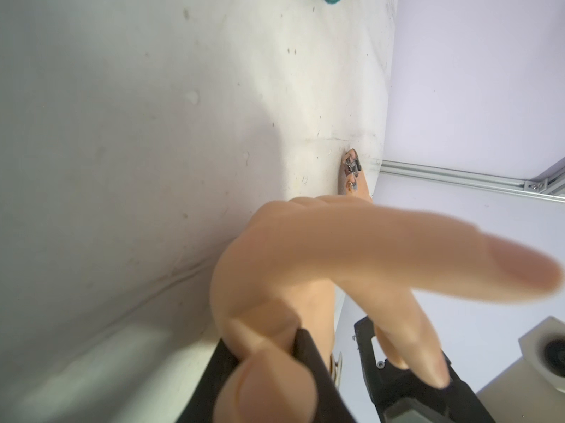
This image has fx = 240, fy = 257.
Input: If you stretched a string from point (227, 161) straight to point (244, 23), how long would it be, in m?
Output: 0.044 m
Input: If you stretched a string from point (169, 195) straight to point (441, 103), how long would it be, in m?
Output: 0.609 m
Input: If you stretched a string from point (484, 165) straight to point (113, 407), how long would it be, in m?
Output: 0.847 m
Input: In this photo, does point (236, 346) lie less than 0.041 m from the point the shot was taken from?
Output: no
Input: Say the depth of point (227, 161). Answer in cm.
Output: 8.9 cm
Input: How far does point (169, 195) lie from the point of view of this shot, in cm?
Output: 6.9 cm
